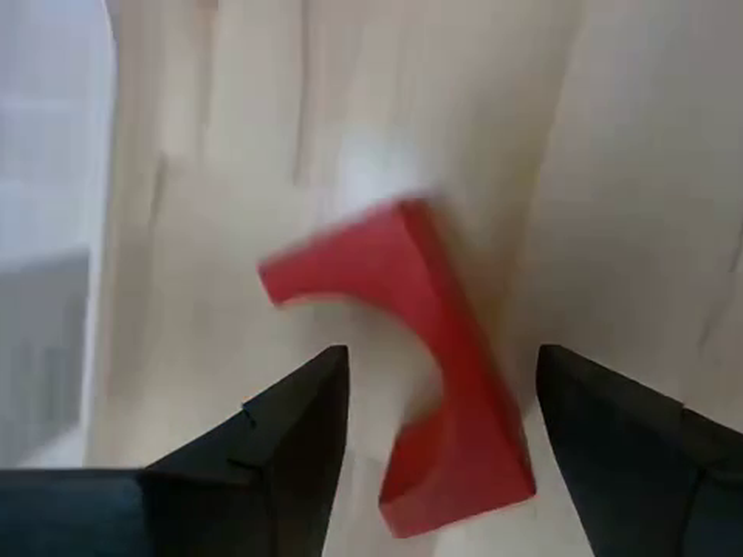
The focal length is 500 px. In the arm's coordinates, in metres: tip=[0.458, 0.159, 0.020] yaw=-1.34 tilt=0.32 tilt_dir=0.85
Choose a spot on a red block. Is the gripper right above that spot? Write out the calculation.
Red block: pixel (458, 474)
Where the gripper would land: (442, 370)
Gap right in the image ≈ 0.005 m
Gap up in the image ≈ -0.014 m
Image right, in the arm's axes = (cos(yaw), sin(yaw)) = (cos(-1.34), sin(-1.34)) = (0.229, -0.973)
Image up, in the arm's axes = (-sin(yaw), cos(yaw)) = (0.973, 0.229)
Move = gap right * image right + gap up * image up = 0.005 * (0.229, -0.973) + (-0.014) * (0.973, 0.229) = (-0.012, -0.008) m
Target = tip + move = (0.458, 0.159) + (-0.012, -0.008) = (0.446, 0.151) m
Distance to move = sqrt((-0.012)^2 + (-0.008)^2) = 0.014 m
Lined up (within 0.02 m)? 0.014 < 0.02, so yes
